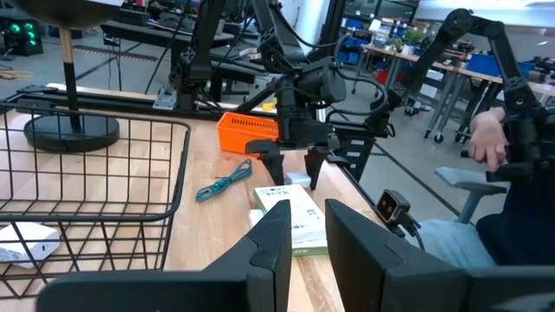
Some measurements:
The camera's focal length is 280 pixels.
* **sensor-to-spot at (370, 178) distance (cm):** 239
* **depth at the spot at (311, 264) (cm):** 38
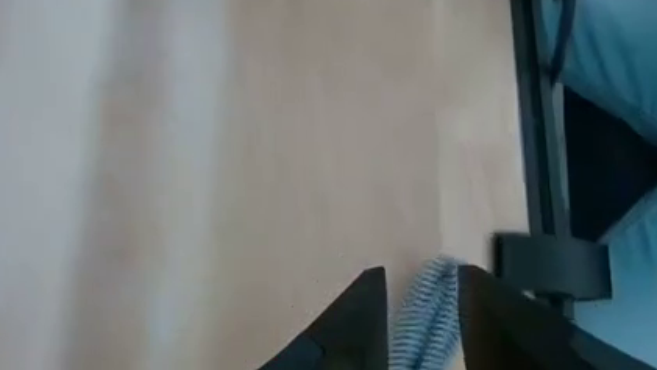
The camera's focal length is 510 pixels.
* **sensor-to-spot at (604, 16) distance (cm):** 57
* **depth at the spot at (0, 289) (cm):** 18
